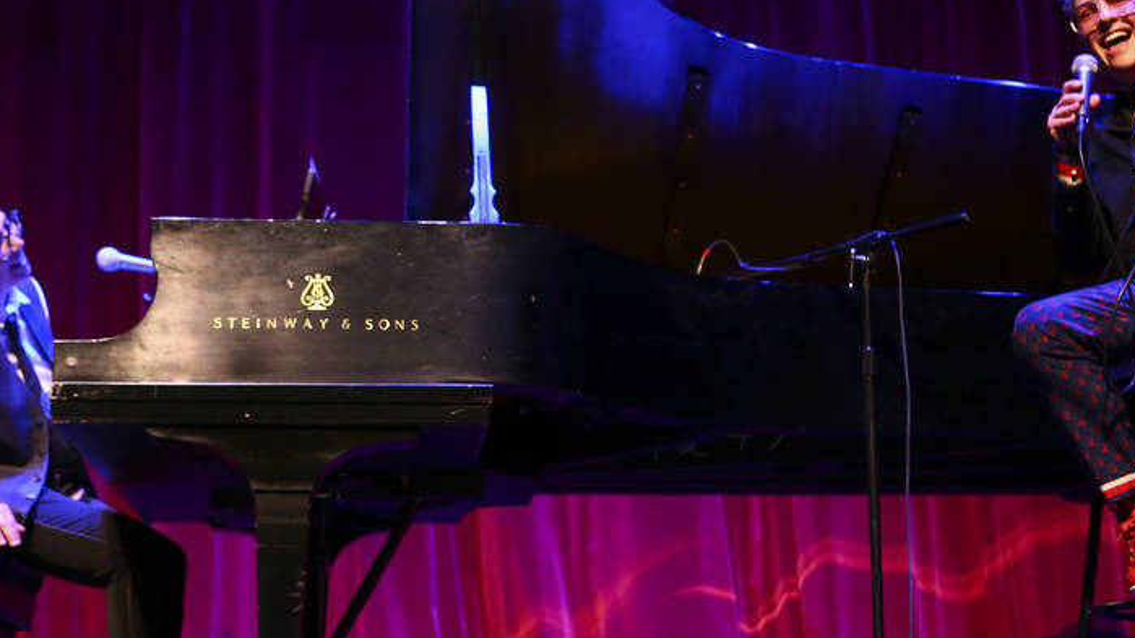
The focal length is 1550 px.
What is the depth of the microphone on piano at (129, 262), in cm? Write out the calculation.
Edge pixels: (94, 260), (154, 262)
Actual size ≈ 11.4 cm
Apparent size = √((154 − 94)² + (262 − 260)²) = 60 px
Depth = focal length × actual size ÷ apparent size = 1550 × 11.4 ÷ 60 = 294.5 cm
